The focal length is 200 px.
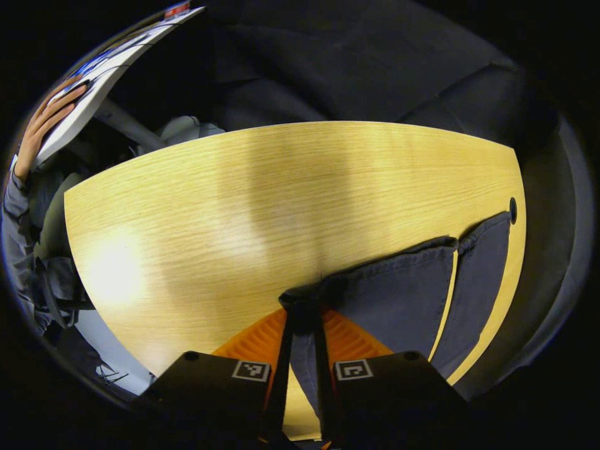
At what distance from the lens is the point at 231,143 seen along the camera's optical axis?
12.1 centimetres

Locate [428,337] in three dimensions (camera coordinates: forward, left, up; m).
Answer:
(0.187, -0.172, -0.173)

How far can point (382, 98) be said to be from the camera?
0.463 m

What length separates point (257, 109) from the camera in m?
0.709

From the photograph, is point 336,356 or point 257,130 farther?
point 257,130

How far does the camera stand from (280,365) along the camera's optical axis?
6.8cm

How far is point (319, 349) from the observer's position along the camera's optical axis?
0.081 meters

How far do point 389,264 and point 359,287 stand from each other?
0.034 meters

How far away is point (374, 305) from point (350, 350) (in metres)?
0.090

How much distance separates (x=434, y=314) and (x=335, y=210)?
19.7 cm

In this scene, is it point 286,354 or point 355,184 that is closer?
point 286,354

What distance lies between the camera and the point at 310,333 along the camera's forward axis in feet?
0.399

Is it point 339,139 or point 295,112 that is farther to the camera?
point 295,112

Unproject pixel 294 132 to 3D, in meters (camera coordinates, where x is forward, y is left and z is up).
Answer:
(0.130, 0.004, 0.076)

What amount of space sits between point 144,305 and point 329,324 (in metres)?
0.146

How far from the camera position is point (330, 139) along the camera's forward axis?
0.448ft

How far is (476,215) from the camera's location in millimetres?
187

